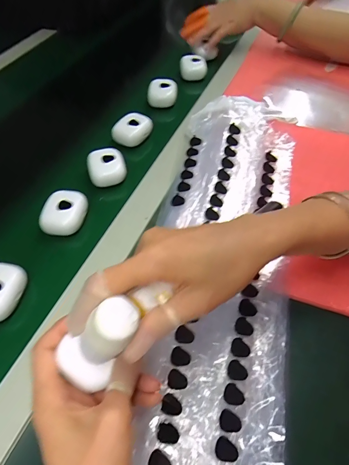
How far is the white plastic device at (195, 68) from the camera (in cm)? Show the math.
Opposite edges: (179, 68), (207, 68)
Real span ≈ 5.1 cm
Apparent span = 207 − 179 = 28 px
Focal length ≈ 300 px
Distance from the camera = focal length × real span / apparent span = 300 × 5.1 / 28 = 54.6 cm
